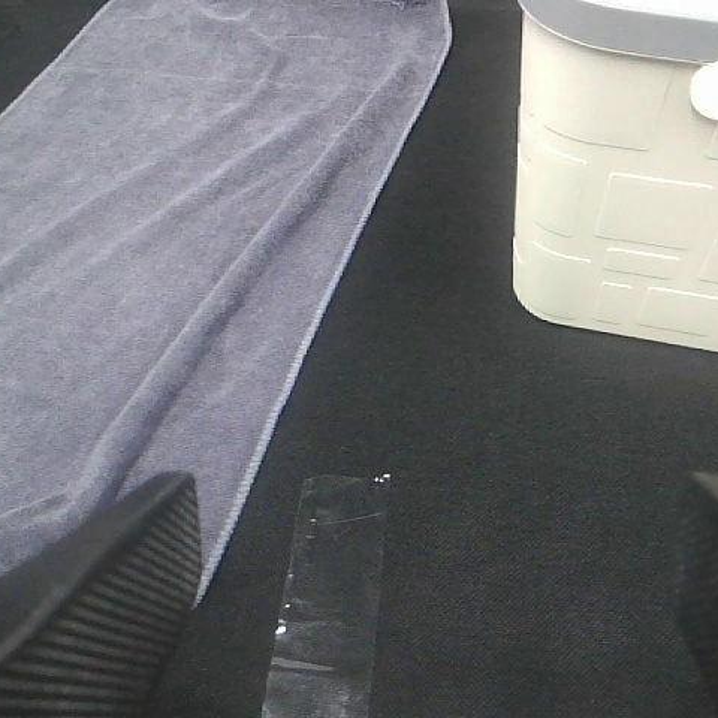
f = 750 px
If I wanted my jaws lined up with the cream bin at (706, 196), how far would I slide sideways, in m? right: 0.130
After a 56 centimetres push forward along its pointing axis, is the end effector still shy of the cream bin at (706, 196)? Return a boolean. False
